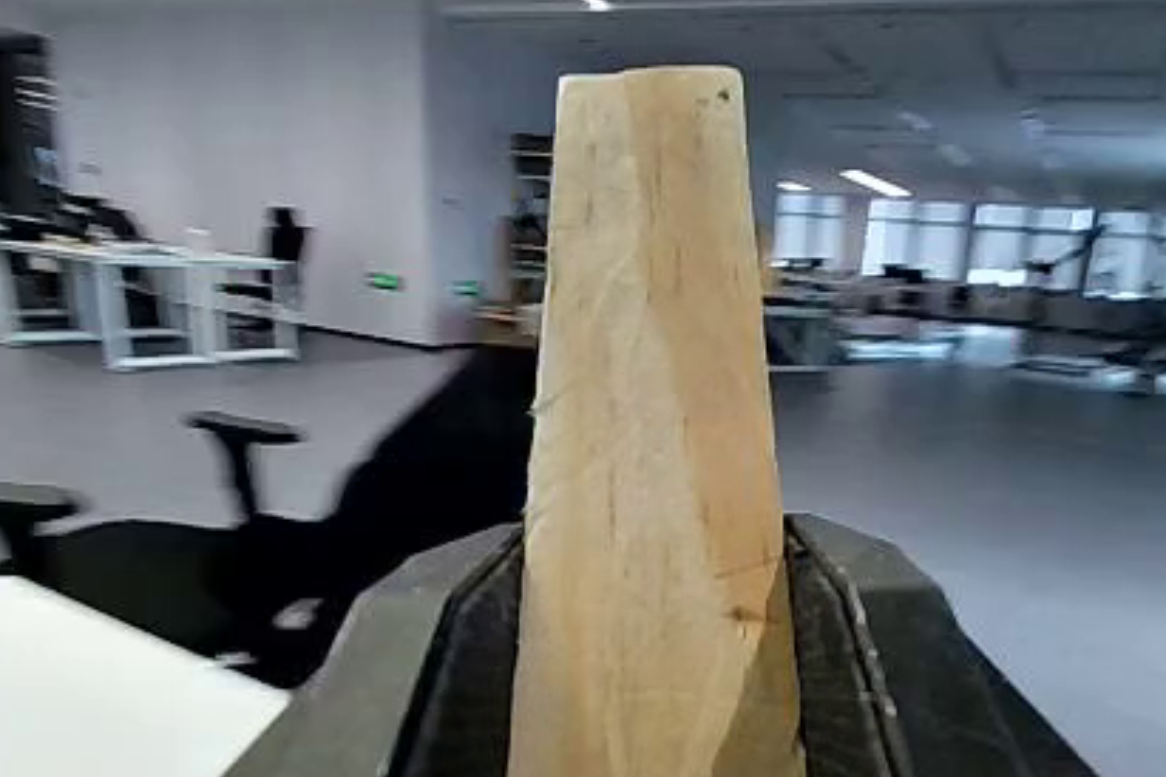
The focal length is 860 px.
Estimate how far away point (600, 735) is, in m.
0.088
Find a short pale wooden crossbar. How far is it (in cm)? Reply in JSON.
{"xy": [656, 350], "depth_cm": 10.6}
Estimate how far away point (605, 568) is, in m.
0.095
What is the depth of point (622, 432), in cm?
10.2
